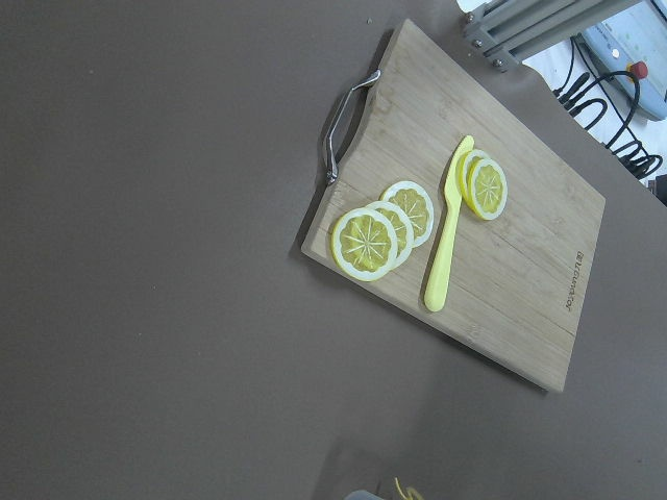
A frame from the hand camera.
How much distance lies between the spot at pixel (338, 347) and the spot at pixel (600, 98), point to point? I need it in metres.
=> 0.544 metres
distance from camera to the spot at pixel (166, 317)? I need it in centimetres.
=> 32.7 centimetres
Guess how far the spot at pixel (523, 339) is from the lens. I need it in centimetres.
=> 48.2 centimetres
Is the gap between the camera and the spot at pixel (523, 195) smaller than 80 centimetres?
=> Yes
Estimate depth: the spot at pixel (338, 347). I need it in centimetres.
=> 39.2 centimetres
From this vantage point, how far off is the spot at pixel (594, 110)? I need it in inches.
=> 27.5 inches
